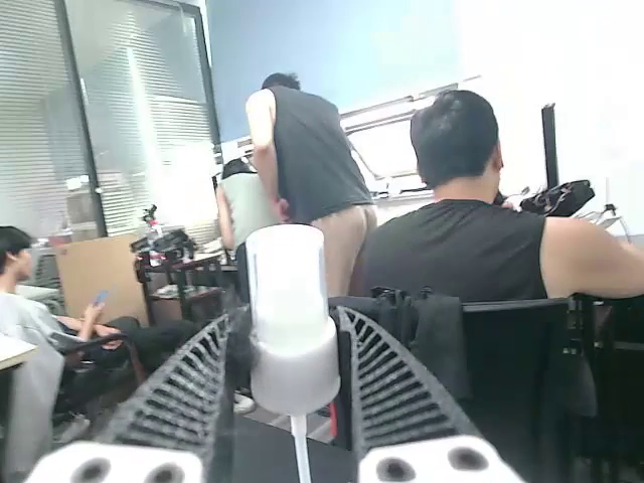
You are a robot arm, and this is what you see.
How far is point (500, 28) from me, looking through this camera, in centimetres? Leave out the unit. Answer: 192.6
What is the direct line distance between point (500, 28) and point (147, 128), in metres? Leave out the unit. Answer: 2.290
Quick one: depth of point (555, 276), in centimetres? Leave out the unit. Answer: 74.5
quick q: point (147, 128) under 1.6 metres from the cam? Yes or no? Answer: No
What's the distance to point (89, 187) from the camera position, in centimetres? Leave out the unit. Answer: 294.0
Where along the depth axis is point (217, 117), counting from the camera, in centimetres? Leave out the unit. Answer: 339.9
